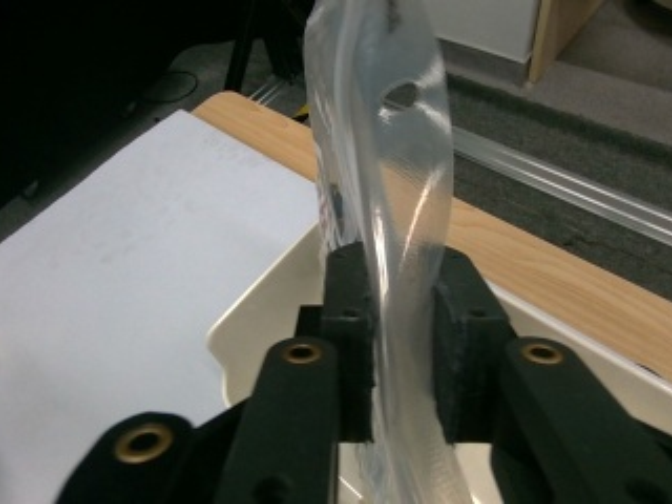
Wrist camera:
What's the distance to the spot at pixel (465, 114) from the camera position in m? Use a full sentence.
The z-distance from the camera to the spot at pixel (465, 114) is 1.33 m.
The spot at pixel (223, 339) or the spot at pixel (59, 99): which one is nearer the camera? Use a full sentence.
Between the spot at pixel (59, 99) and the spot at pixel (223, 339), the nearer to the camera turns out to be the spot at pixel (223, 339).
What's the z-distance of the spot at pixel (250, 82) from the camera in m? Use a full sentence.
From where the picture was taken, the spot at pixel (250, 82) is about 1.65 m away.
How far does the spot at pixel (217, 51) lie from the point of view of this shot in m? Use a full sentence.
Seen from the camera, the spot at pixel (217, 51) lies at a depth of 1.80 m.
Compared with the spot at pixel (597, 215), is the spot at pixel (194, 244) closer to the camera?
yes
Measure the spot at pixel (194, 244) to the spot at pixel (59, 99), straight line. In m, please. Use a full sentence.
The real-world distance between the spot at pixel (194, 244) and the spot at pixel (59, 99) is approximately 1.20 m.
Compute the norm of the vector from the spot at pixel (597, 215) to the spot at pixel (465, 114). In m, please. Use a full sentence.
The distance of the spot at pixel (597, 215) from the spot at pixel (465, 114) is about 0.48 m.
